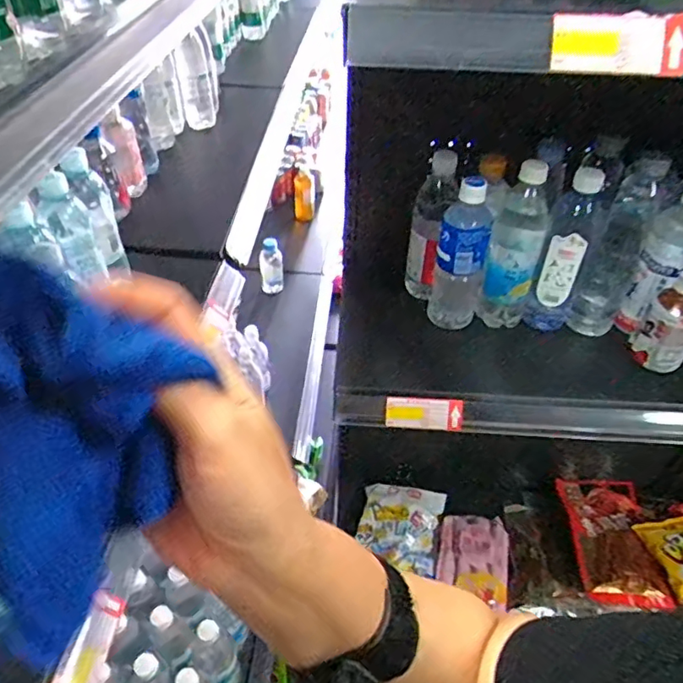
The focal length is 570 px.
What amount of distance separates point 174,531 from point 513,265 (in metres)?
0.57

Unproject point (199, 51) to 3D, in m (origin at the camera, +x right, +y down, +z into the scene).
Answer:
(-0.284, -0.583, 1.140)

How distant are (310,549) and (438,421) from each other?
17.63 inches

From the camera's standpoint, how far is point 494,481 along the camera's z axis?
3.838 feet

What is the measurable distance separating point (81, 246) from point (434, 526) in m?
0.83

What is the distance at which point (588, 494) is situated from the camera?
113.5 cm

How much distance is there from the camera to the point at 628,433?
0.67m

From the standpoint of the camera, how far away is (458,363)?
0.83 m

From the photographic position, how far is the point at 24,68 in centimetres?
37.6

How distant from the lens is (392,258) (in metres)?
0.82

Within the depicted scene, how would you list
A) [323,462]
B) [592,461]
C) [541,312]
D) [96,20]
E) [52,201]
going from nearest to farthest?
[96,20]
[52,201]
[541,312]
[592,461]
[323,462]

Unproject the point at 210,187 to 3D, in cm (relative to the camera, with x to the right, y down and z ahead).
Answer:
(-29.0, -34.1, 125.4)

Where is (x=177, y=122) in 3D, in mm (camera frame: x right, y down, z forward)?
(-340, -451, 1172)

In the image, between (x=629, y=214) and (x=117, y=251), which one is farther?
(x=117, y=251)

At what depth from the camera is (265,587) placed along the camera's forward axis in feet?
0.86

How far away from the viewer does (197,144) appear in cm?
123.0

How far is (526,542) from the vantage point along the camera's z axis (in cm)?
110.3

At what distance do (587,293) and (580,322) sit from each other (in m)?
0.04

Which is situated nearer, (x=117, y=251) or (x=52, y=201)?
(x=52, y=201)

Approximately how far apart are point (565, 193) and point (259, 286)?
43.28 inches

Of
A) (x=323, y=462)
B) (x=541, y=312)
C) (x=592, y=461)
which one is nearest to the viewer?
(x=541, y=312)

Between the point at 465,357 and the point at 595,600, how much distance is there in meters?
0.56
